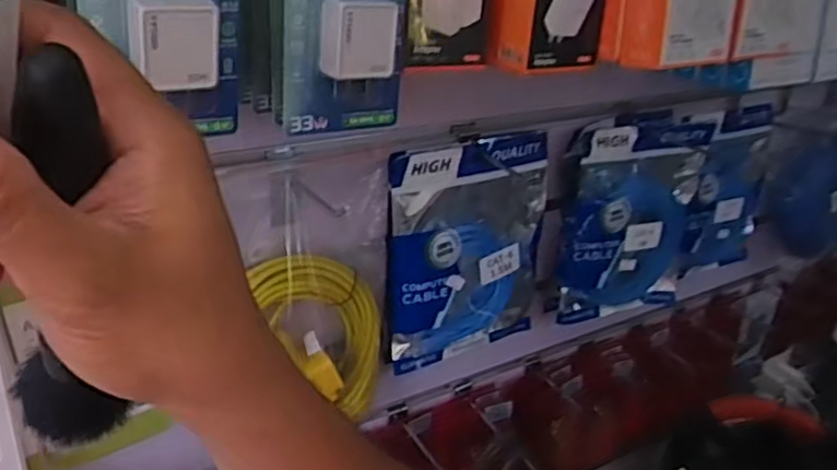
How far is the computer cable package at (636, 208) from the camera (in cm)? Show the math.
Endpoints: (626, 118), (606, 315)
Physical span ~ 21.9 cm
Span in pixels = sqrt((626 - 606)**2 + (315 - 118)**2) = 198 px
Focal length ~ 720 px
Distance = focal length * physical span / span in pixels = 720 * 21.9 / 198 = 79.6 cm
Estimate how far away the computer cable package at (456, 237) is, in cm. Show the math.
Endpoints: (545, 132), (396, 373)
Physical span ~ 27.9 cm
Span in pixels = sqrt((545 - 396)**2 + (373 - 132)**2) = 283 px
Distance = focal length * physical span / span in pixels = 720 * 27.9 / 283 = 71.0 cm
